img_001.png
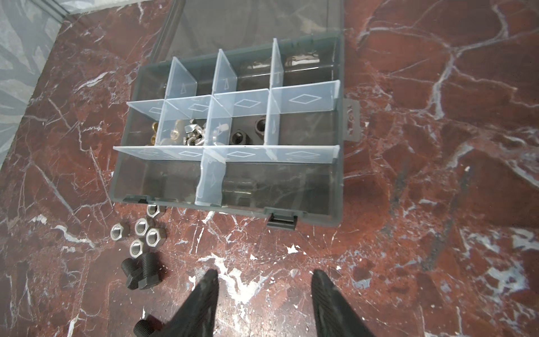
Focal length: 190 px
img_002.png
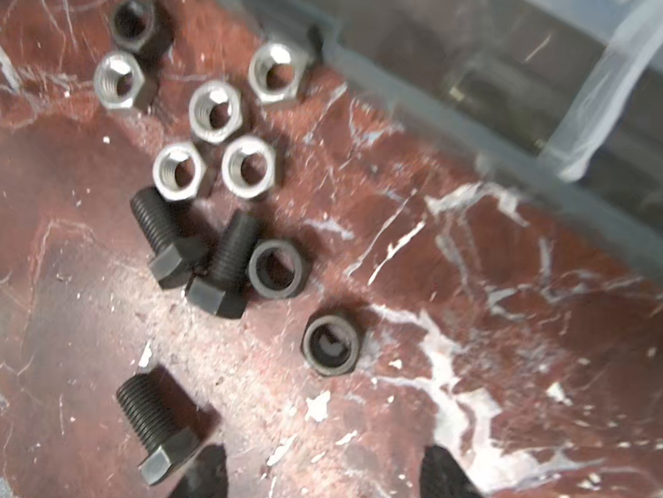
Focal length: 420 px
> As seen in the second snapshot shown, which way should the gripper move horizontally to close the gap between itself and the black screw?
left
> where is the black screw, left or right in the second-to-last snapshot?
left
